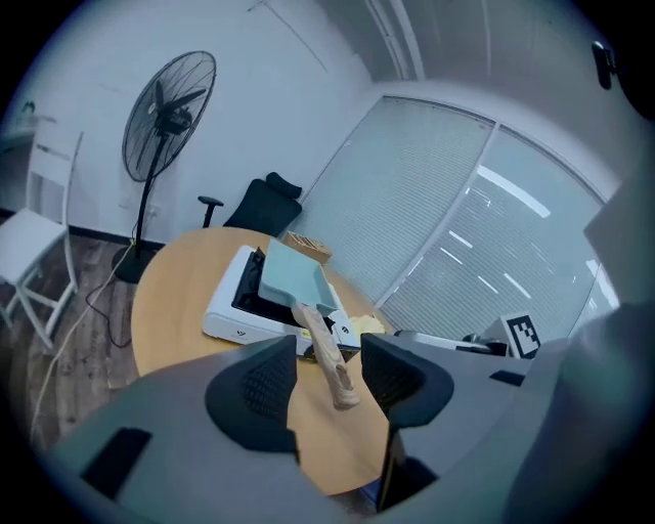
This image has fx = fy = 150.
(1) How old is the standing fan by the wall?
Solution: I can't tell the fan's age from this photo.
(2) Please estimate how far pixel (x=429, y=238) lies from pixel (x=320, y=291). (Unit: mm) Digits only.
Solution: 735
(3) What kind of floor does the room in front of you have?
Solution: The floor looks like dark wooden planks.
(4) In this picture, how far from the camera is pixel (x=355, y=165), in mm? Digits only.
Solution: 1095
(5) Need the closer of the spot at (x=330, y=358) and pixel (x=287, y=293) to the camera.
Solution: spot at (x=330, y=358)
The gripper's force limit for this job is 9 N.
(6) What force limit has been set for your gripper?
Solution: My gripper's force limit is set to 9 N.
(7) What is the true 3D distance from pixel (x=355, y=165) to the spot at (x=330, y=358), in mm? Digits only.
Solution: 1298
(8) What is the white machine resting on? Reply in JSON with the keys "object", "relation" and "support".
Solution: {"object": "white machine", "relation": "on", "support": "round wooden table"}
